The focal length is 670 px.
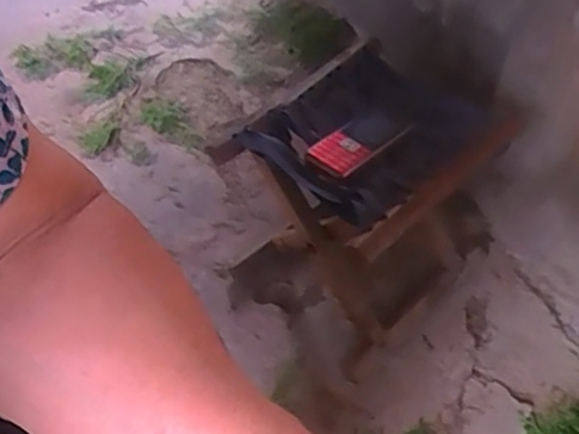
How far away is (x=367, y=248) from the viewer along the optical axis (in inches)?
24.32

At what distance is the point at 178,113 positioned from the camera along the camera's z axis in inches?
43.55

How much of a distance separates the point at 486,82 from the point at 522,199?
0.17 meters

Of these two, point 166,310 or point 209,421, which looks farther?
point 166,310

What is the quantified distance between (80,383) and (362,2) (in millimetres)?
1066

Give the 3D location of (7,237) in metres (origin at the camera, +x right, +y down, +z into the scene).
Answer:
(-0.111, 0.008, 0.261)

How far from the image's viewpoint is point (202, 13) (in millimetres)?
1322

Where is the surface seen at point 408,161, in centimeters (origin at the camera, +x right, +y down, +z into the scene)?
(12.5, -5.8, 70.1)

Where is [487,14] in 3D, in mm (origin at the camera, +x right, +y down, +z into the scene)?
(274, -280, 931)

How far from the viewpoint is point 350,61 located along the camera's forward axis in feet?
2.59

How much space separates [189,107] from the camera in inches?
44.64

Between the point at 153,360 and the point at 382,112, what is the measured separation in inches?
21.57

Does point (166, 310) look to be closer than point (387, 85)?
Yes

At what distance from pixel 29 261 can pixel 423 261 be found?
0.66 metres

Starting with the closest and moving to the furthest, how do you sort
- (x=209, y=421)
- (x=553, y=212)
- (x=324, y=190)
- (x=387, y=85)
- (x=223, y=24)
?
(x=209, y=421), (x=324, y=190), (x=387, y=85), (x=553, y=212), (x=223, y=24)

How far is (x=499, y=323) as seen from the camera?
33.10 inches

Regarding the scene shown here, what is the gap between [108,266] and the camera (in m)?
0.26

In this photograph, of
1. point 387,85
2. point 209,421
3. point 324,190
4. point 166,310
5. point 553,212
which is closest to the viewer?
point 209,421

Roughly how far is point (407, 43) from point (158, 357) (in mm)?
942

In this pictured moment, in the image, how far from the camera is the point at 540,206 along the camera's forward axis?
882mm

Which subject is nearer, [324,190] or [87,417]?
[87,417]

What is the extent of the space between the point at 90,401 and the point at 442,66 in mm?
881

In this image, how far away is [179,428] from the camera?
0.23 m
